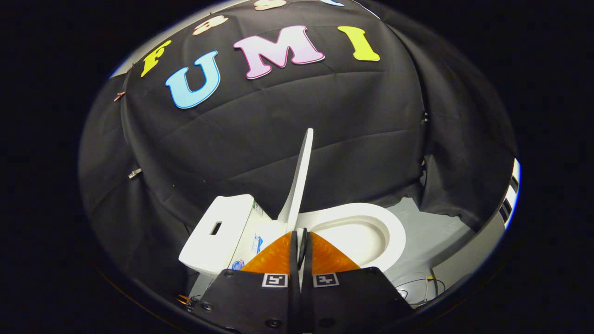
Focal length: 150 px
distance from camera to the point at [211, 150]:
67 cm
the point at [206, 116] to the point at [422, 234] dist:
139 cm
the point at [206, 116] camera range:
58 cm
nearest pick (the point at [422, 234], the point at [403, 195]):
the point at [422, 234]
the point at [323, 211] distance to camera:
56 cm
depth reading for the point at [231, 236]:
36 cm
